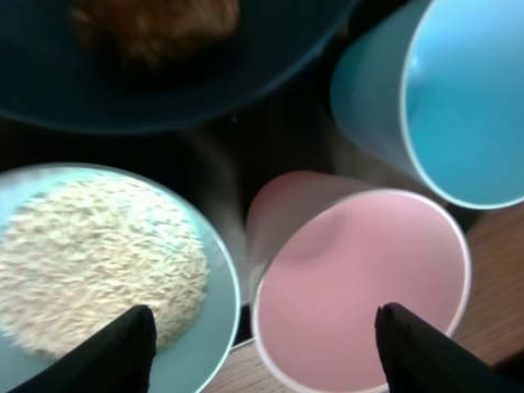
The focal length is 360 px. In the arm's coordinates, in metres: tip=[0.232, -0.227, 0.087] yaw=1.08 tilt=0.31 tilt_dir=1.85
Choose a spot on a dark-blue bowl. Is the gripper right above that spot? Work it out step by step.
Dark-blue bowl: pixel (0, 55)
Going straight down, the gripper lands at: (252, 294)
Offset right in the picture ≈ -0.083 m
Offset up in the picture ≈ 0.073 m
Picture right, in the arm's axes = (cos(yaw), sin(yaw)) = (cos(1.08), sin(1.08)) = (0.471, 0.882)
Picture up, in the arm's axes = (-sin(yaw), cos(yaw)) = (-0.882, 0.471)
Move = offset right × picture right + offset up × picture up = -0.083 × (0.471, 0.882) + 0.073 × (-0.882, 0.471) = (-0.103, -0.039) m
Goal = tip + move = (0.232, -0.227) + (-0.103, -0.039) = (0.129, -0.266) m
Distance to move = √((-0.103)² + (-0.039)²) = 0.110 m
Lined up (within 0.02 m)? 0.110 ≥ 0.02, so no
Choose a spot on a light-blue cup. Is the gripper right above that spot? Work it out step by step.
Light-blue cup: pixel (472, 87)
Going straight down, the gripper lands at: (252, 294)
Offset right in the picture ≈ 0.102 m
Offset up in the picture ≈ 0.066 m
Picture right, in the arm's axes = (cos(yaw), sin(yaw)) = (cos(1.08), sin(1.08)) = (0.471, 0.882)
Picture up, in the arm's axes = (-sin(yaw), cos(yaw)) = (-0.882, 0.471)
Move = offset right × picture right + offset up × picture up = 0.102 × (0.471, 0.882) + 0.066 × (-0.882, 0.471) = (-0.010, 0.121) m
Goal = tip + move = (0.232, -0.227) + (-0.010, 0.121) = (0.222, -0.106) m
Distance to move = √((-0.010)² + 0.121²) = 0.121 m
Lined up (within 0.02 m)? 0.121 ≥ 0.02, so no
